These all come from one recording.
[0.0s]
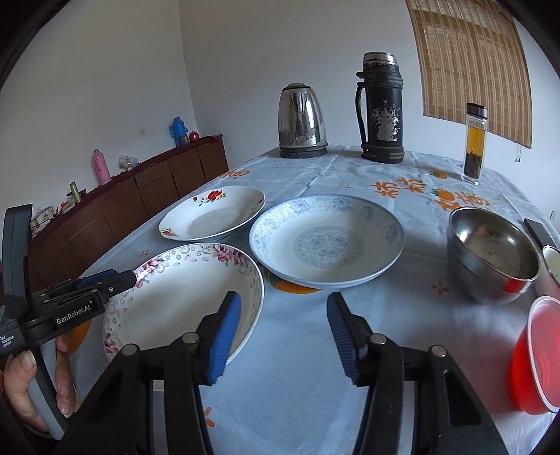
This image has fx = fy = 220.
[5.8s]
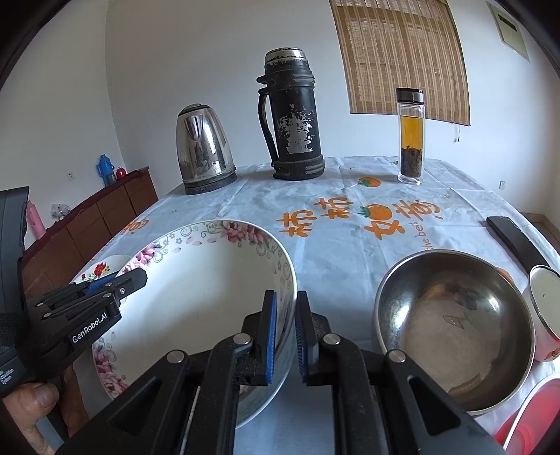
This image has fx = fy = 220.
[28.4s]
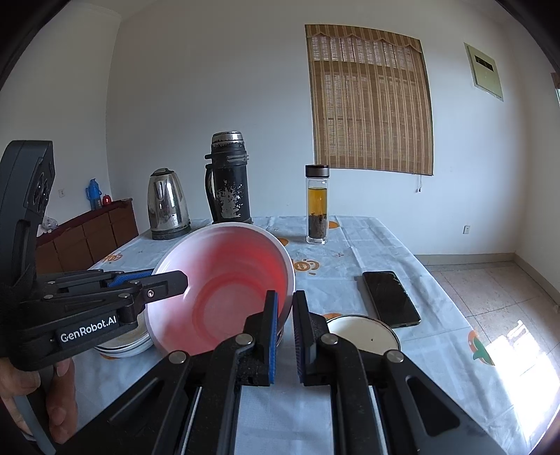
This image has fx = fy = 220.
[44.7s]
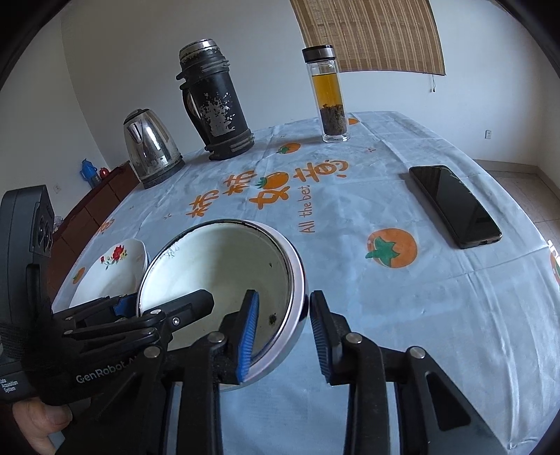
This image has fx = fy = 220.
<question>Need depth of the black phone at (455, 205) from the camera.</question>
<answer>I'd say 20.0 cm.</answer>
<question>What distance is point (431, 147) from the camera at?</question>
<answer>32.8 cm, roughly.</answer>
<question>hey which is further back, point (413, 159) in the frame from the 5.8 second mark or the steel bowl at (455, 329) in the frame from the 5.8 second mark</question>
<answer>The farther one is point (413, 159) in the frame from the 5.8 second mark.</answer>
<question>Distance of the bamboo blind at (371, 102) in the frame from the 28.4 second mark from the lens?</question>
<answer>152.5 cm.</answer>
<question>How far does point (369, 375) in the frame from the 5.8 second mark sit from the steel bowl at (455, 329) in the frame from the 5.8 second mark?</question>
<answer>Best guess: 11.5 cm.</answer>
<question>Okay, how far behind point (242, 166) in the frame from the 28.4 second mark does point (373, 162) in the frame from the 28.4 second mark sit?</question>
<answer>Estimated 111.3 cm.</answer>
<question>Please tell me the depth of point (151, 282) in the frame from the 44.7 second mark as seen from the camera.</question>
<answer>Around 13.5 cm.</answer>
